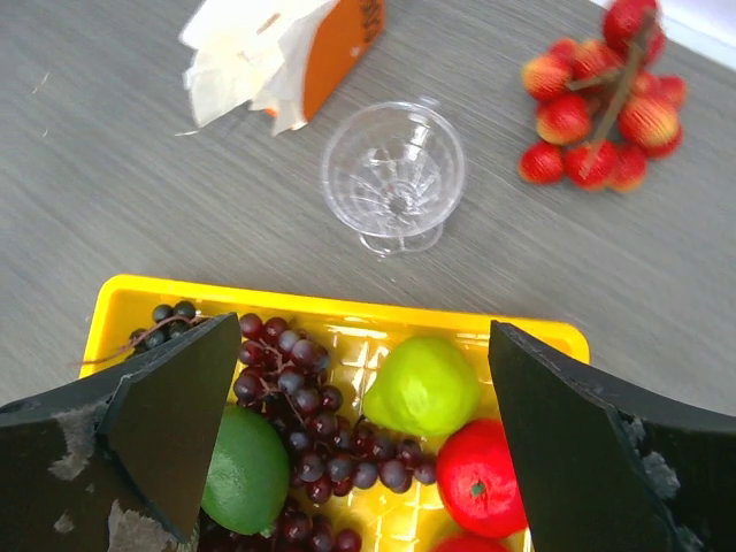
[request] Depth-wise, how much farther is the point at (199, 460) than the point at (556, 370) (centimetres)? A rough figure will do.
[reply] Approximately 2 centimeters.
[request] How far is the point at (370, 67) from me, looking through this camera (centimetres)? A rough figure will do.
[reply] Approximately 44 centimeters.
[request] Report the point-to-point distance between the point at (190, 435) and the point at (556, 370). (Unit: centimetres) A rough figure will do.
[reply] Approximately 9 centimeters.
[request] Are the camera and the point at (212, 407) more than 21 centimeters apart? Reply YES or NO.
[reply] NO.
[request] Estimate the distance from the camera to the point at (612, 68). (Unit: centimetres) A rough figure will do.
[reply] Approximately 33 centimeters.
